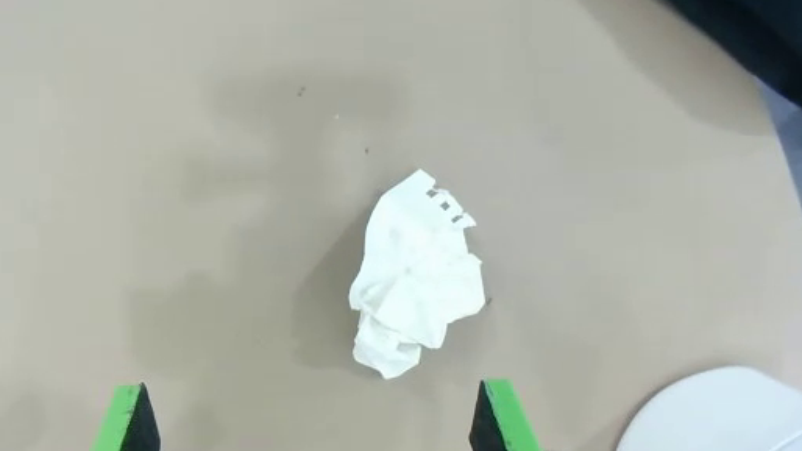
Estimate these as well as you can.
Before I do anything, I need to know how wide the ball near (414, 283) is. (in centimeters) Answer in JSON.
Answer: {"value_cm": 6.5}
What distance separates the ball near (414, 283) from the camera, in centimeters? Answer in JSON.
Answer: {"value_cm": 22.8}
